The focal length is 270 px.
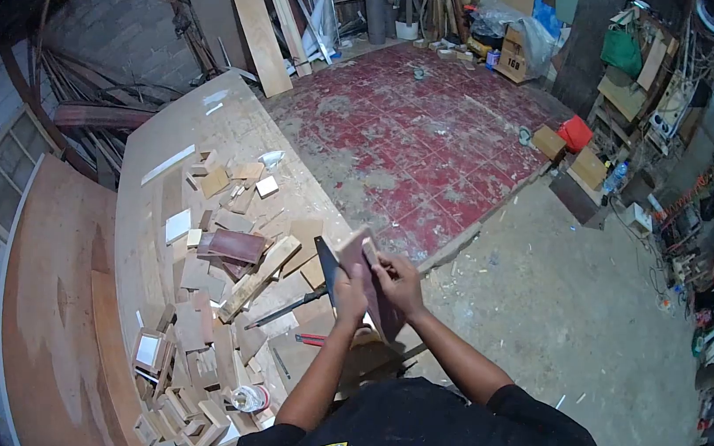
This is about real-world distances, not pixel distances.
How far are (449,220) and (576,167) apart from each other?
1.182 metres

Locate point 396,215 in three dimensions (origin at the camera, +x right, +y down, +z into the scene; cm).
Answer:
(25.0, -4.7, 168.9)

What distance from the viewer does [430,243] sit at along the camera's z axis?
156.7cm

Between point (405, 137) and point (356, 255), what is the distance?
5.706 ft

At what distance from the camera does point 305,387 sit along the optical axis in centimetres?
41.1

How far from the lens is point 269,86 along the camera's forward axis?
8.336ft

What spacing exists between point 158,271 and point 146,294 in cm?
12.1

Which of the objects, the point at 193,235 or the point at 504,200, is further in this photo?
the point at 504,200

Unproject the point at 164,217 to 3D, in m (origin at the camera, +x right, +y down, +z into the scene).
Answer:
(-0.941, -0.035, 1.074)

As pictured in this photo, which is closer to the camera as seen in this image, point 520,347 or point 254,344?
point 254,344

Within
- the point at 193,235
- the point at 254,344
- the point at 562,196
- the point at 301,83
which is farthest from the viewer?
the point at 301,83

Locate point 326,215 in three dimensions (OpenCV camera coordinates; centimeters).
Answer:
(-11.4, -2.8, 100.6)

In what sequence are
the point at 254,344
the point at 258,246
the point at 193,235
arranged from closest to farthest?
the point at 254,344 → the point at 258,246 → the point at 193,235

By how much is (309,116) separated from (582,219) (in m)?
2.511

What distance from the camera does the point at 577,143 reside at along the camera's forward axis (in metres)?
1.831

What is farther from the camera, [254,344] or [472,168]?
[472,168]

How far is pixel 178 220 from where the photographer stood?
41.32 inches

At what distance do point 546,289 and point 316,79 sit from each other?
114.98 inches

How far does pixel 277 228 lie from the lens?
994 millimetres

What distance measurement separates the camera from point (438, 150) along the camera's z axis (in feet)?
6.452

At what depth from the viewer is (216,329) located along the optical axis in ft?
2.531

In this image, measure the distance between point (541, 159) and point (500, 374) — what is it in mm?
2181

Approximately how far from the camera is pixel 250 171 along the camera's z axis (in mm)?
1158
